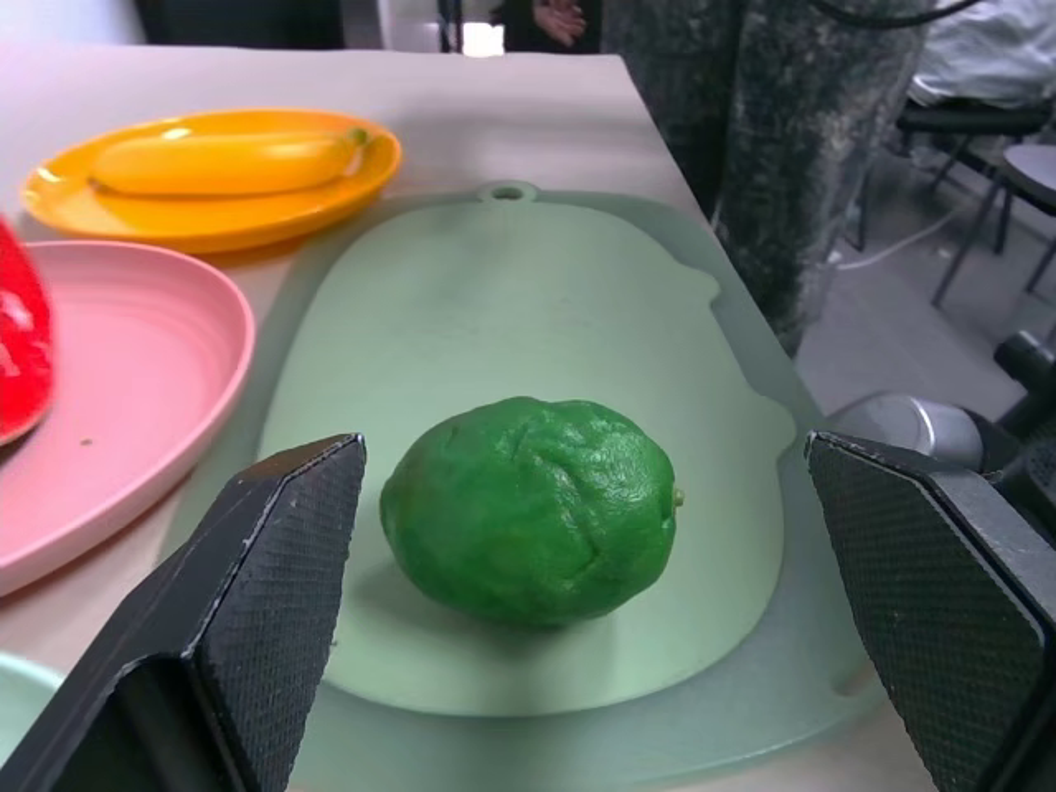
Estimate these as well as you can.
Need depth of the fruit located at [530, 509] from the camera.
Estimated at 13.4 centimeters.
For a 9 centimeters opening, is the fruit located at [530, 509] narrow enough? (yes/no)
Yes.
